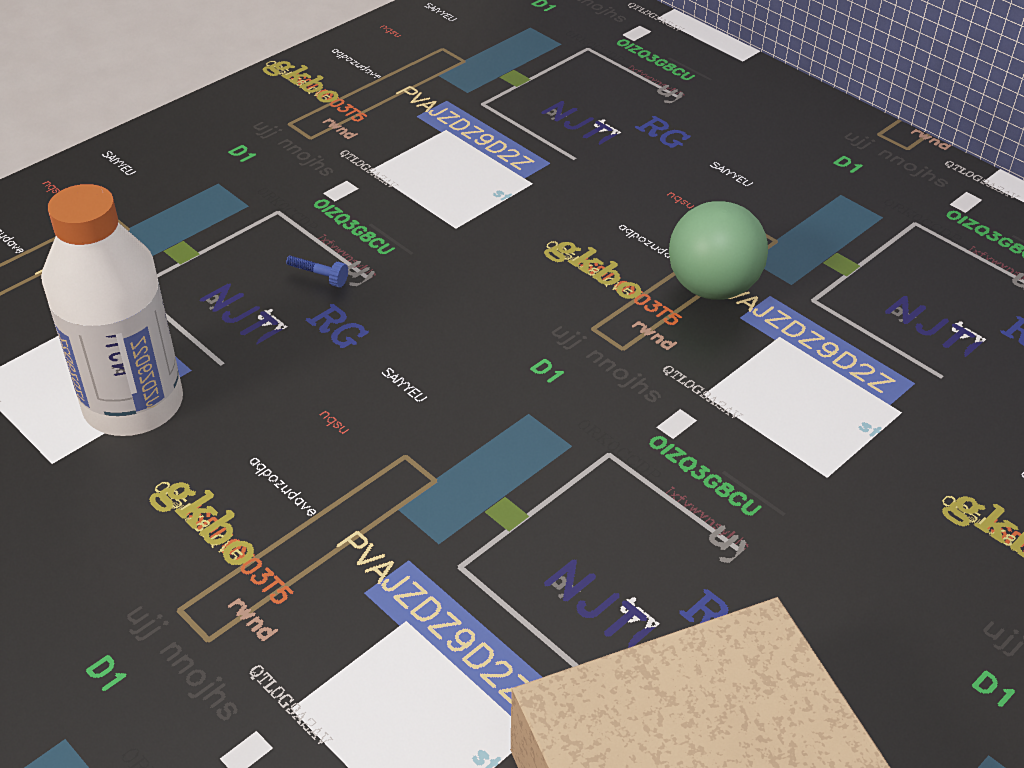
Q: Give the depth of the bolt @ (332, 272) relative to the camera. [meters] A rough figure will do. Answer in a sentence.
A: The bolt @ (332, 272) has a depth from the camera of 0.79 m.
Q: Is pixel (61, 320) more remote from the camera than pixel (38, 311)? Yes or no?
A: no
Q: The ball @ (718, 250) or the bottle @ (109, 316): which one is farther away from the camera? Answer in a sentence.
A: Of the ball @ (718, 250) and the bottle @ (109, 316), the camera is farther from the ball.
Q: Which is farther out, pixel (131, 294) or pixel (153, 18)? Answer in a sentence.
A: In this photo, of pixel (131, 294) and pixel (153, 18), the more distant one is pixel (153, 18).
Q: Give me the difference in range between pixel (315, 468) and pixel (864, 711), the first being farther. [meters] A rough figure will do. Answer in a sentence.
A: The camera's distance to pixel (315, 468) is greater than its distance to pixel (864, 711) by 0.10 m.
